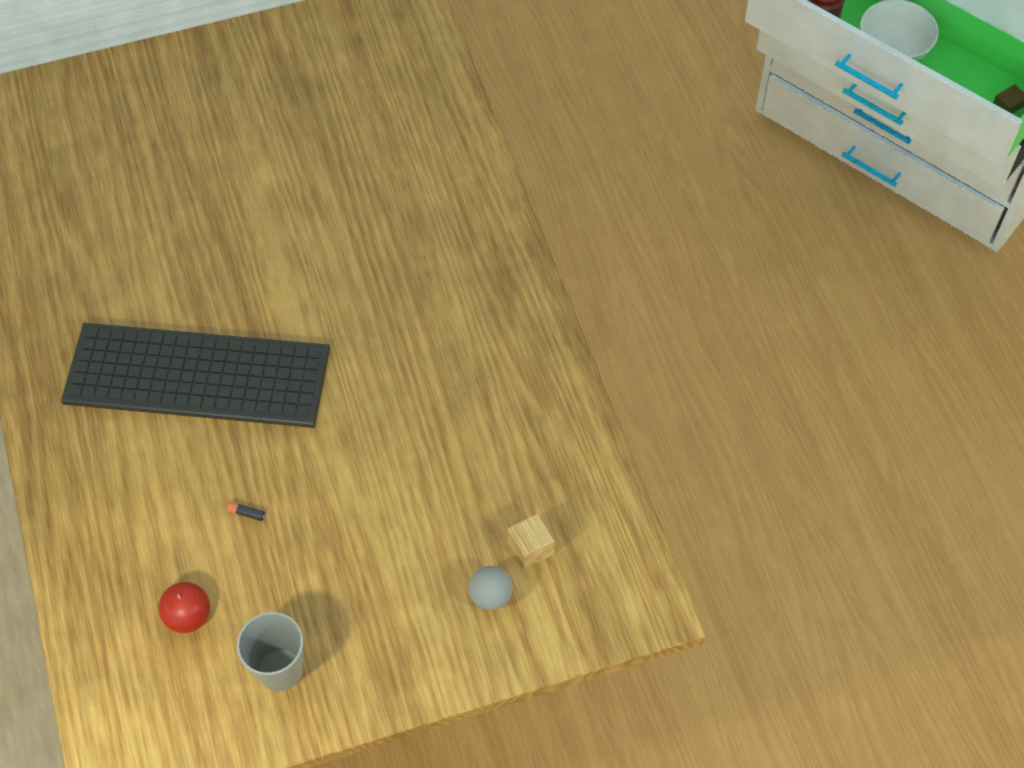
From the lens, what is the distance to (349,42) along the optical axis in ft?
8.390

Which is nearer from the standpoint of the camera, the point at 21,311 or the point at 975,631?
the point at 21,311

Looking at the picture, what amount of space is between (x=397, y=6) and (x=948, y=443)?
1.370m

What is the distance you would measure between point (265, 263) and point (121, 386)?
0.933 ft

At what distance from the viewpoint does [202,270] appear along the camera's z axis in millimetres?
2340

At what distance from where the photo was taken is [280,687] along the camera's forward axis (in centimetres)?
200.1

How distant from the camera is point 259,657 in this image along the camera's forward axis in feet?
6.643

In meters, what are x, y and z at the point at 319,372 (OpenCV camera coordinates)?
(-0.270, -0.016, 2.236)

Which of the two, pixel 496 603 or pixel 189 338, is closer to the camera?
pixel 496 603

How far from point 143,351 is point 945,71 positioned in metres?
1.628

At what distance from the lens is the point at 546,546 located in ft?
6.805

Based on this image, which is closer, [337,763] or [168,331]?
[168,331]

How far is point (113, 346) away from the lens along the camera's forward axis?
7.404ft

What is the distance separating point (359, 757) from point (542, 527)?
919 millimetres

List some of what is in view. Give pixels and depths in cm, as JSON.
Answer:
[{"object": "ball", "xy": [490, 588], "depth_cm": 202.9}, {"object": "keyboard", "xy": [197, 375], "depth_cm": 223.2}]

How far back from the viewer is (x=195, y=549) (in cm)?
211.8

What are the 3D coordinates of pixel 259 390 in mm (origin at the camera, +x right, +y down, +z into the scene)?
(-353, 9, 2222)

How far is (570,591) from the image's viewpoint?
208.4cm
